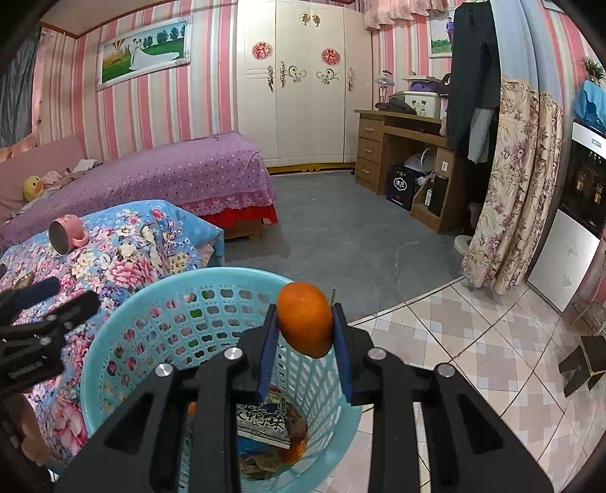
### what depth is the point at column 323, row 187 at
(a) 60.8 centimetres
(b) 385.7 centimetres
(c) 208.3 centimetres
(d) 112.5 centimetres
(c)

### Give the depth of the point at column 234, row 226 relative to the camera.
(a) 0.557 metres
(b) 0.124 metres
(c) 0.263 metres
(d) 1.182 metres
(d)

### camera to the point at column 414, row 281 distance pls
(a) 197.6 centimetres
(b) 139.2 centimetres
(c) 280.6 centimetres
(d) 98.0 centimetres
(d)

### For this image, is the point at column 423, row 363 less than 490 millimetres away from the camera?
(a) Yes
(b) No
(b)

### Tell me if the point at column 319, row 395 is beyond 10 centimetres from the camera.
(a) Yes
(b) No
(a)

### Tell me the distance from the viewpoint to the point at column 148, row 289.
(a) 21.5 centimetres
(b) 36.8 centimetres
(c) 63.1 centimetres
(a)

